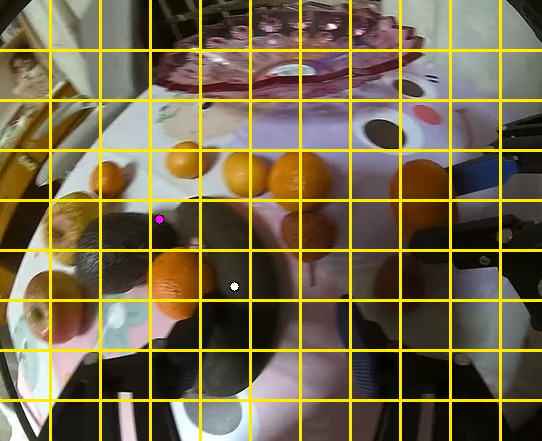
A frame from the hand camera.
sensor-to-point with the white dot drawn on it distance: 11.8 centimetres
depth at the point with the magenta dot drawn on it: 15.6 centimetres
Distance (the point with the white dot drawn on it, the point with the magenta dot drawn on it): 7.8 centimetres
